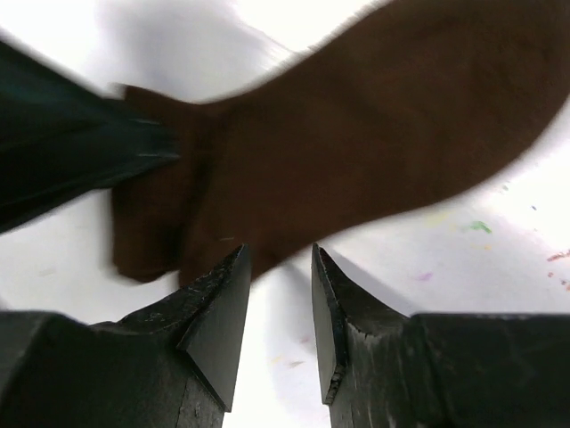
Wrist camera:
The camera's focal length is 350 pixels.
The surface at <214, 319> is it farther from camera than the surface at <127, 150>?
No
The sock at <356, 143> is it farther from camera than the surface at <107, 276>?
No
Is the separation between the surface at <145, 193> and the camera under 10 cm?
No
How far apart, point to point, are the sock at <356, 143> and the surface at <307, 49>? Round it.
5 cm
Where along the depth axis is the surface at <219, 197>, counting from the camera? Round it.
17 cm
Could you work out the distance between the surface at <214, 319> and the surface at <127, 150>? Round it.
8 cm
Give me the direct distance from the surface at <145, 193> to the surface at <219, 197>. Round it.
3 cm
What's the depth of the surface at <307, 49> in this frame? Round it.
16 cm
